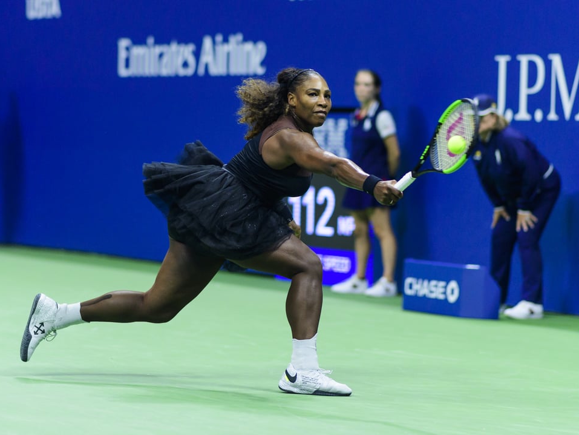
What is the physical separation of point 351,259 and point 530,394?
9423mm

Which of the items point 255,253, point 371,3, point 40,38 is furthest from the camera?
point 40,38

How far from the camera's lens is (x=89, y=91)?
1038 inches

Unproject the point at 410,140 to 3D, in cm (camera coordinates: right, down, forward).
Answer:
(115, -73, 1986)

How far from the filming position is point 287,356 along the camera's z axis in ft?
42.6

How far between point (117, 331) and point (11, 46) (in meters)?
14.6

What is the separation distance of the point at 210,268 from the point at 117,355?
1960 mm

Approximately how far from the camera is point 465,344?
14.4m

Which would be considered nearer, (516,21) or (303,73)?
(303,73)

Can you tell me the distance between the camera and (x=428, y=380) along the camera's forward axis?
11622mm

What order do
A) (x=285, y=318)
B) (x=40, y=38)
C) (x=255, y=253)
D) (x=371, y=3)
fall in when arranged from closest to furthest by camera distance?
1. (x=255, y=253)
2. (x=285, y=318)
3. (x=371, y=3)
4. (x=40, y=38)

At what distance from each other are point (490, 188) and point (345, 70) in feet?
12.1

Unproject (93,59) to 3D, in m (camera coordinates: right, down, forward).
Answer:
(-2.46, -1.98, 26.29)

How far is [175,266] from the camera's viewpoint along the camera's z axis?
10.7 meters

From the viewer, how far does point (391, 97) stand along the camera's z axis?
20.2m

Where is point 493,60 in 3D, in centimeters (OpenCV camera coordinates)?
(180, -138, 1848)

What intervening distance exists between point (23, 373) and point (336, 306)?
6.92 metres

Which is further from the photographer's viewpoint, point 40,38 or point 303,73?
point 40,38

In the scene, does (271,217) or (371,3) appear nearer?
(271,217)

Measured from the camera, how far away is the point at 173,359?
1252 cm

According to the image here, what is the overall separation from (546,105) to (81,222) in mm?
10165

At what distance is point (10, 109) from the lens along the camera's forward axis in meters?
28.5

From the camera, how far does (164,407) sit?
967 cm
